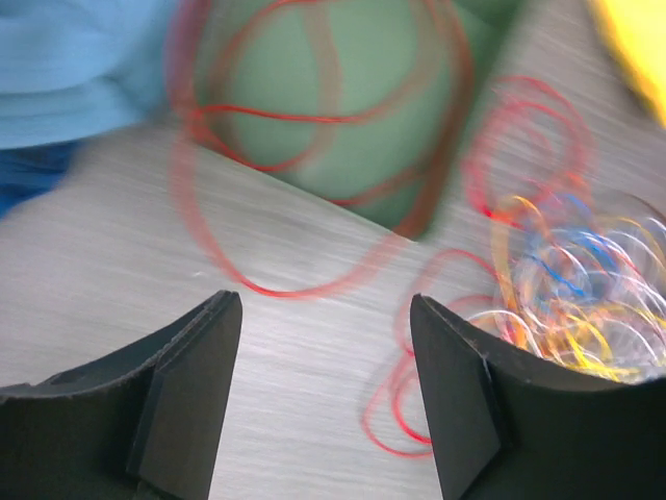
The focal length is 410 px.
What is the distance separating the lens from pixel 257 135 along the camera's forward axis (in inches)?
12.03

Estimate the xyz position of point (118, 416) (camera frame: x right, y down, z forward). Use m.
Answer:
(-0.033, 0.025, 0.062)

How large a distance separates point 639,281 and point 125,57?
481 mm

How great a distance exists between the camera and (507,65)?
0.347m

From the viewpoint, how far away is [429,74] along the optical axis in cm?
33.1

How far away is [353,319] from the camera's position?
1.119 ft

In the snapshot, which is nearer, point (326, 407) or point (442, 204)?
point (442, 204)

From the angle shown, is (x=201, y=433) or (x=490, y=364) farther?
(x=201, y=433)

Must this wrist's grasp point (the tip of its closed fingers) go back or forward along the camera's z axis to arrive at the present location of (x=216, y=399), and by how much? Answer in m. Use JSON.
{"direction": "back", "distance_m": 0.033}

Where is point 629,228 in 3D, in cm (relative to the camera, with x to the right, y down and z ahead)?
(28.9, -2.3, 39.7)

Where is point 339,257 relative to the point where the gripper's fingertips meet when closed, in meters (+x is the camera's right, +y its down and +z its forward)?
(0.008, -0.014, 0.183)

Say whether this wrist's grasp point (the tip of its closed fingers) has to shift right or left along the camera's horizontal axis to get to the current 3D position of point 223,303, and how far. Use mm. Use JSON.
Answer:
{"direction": "left", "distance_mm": 31}

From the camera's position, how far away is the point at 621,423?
0.152 feet

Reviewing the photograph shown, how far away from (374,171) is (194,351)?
0.258m

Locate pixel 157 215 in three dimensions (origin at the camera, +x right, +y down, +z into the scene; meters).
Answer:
(-0.129, -0.027, 0.297)

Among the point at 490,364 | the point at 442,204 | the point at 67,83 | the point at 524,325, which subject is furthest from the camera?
the point at 524,325

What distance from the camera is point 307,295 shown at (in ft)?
1.081

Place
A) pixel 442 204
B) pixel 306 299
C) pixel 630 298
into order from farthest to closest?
pixel 630 298
pixel 306 299
pixel 442 204

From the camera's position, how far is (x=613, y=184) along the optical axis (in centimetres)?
38.7

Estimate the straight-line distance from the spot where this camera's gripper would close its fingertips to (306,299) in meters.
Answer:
0.183

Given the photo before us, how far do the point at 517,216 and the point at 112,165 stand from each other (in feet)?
1.086

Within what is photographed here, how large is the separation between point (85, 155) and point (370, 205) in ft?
0.690

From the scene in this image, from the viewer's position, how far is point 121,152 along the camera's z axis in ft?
0.938

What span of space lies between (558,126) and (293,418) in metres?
0.346

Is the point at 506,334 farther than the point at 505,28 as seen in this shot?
Yes

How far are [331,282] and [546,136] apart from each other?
234 millimetres

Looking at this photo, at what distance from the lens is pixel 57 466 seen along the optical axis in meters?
0.054
